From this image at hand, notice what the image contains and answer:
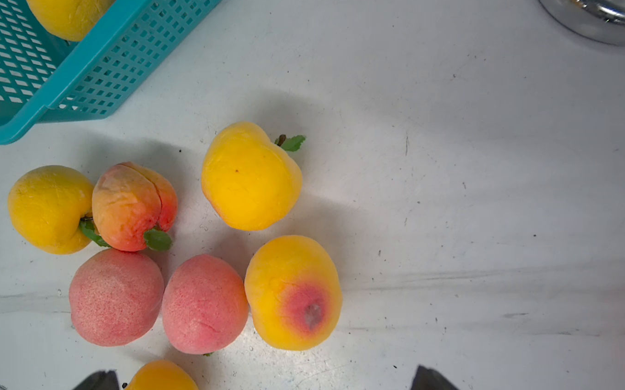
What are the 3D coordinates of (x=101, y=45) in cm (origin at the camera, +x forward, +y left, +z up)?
(18.6, 13.8, 9.1)

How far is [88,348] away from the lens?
29.2 cm

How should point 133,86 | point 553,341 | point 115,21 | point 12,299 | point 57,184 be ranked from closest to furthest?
1. point 115,21
2. point 57,184
3. point 553,341
4. point 133,86
5. point 12,299

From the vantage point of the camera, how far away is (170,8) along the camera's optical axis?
23.2 cm

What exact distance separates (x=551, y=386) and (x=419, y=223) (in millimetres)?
145

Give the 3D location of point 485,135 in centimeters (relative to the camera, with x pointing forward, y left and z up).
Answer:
(26.6, -12.9, 4.2)

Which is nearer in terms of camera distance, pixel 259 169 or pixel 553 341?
pixel 259 169

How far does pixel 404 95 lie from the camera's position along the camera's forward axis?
0.891 feet

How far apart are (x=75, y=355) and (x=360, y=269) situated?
1.047 ft

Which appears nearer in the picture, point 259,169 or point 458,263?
point 259,169

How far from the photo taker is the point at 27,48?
27.0 centimetres

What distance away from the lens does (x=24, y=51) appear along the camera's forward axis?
0.870 ft

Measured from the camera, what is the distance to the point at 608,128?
259mm

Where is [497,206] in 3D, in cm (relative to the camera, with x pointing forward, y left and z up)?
(26.4, -13.8, -1.0)

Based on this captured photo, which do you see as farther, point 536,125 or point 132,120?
point 132,120

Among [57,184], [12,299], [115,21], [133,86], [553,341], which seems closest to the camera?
[115,21]

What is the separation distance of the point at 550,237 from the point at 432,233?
7.9cm

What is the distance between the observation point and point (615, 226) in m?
0.257

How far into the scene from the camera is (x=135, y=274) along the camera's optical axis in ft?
0.775

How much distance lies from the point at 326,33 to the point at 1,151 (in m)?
0.383

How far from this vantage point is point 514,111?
265 mm

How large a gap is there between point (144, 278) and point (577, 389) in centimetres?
34.2

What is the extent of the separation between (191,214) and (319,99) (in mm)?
156
